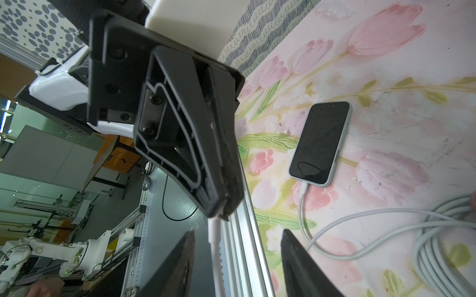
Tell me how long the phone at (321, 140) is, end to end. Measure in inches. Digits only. 5.8
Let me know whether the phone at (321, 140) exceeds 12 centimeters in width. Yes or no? No.
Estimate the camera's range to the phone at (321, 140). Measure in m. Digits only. 0.298
